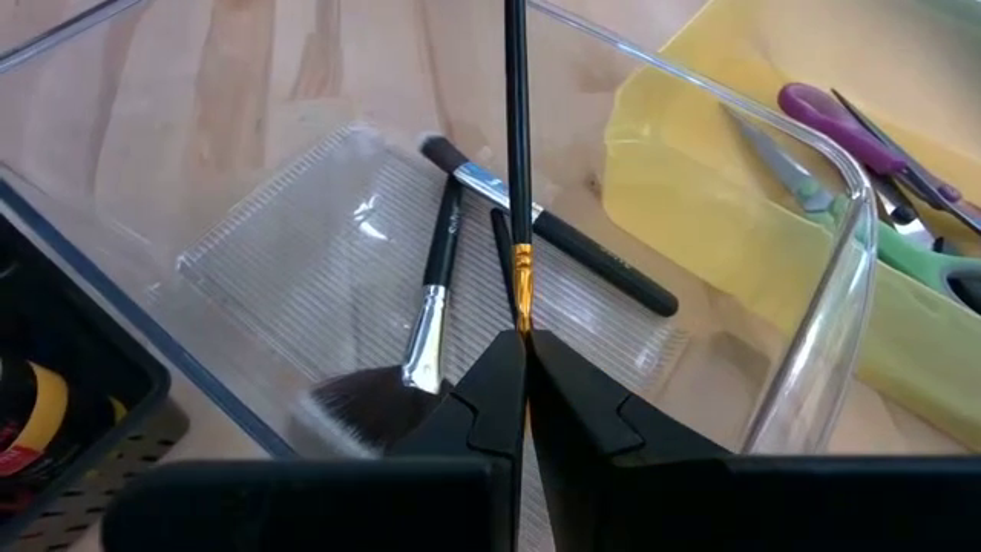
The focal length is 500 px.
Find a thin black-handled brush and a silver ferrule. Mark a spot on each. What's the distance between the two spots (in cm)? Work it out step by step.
Thin black-handled brush: at (440, 152), depth ≈ 26.8 cm
Silver ferrule: at (423, 353), depth ≈ 21.3 cm
Difference in the image plane ≈ 9.9 cm
Depth difference = 26.8 − 21.3 = 5.5 cm
Straight-line distance = √(difference in the image plane² + depth difference²) = √(9.9² + 5.5²) = 11.3 cm
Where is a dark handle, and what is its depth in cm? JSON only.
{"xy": [437, 275], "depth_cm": 22.8}
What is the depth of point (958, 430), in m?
0.198
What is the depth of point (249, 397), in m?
0.206
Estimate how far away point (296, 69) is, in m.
0.303
